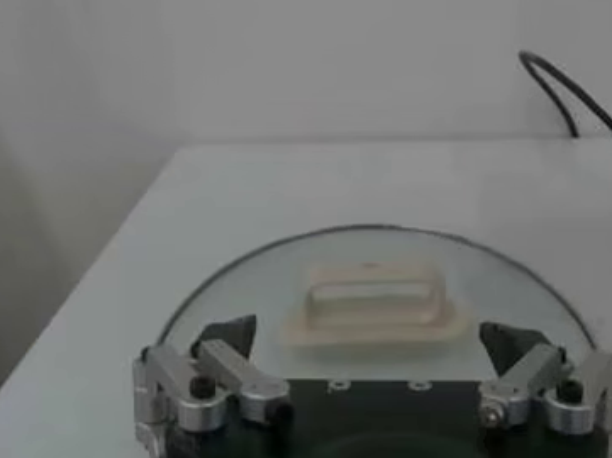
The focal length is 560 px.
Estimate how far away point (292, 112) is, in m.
0.62
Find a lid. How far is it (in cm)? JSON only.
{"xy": [497, 292], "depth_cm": 39.2}
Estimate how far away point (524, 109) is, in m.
0.60
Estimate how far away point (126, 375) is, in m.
0.35
